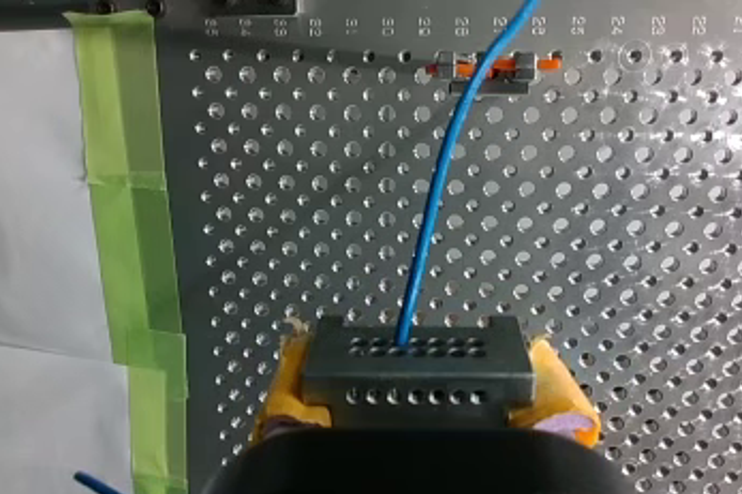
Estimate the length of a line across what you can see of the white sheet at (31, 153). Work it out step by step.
Physical size ≈ 20.2 cm
Opposite edges: (31, 33), (31, 347)
Apparent size = 347 - 33 = 314 px
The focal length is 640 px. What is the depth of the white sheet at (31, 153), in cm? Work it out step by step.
Depth = focal length · physical size / apparent size = 640 · 20.2 / 314 = 41.2 cm
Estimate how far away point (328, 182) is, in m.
0.375
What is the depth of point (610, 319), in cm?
37.4
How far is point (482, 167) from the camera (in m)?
0.361
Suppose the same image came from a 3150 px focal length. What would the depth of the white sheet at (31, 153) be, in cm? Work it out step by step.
Depth = focal length · physical size / apparent size = 3150 · 20.2 / 314 = 202.6 cm
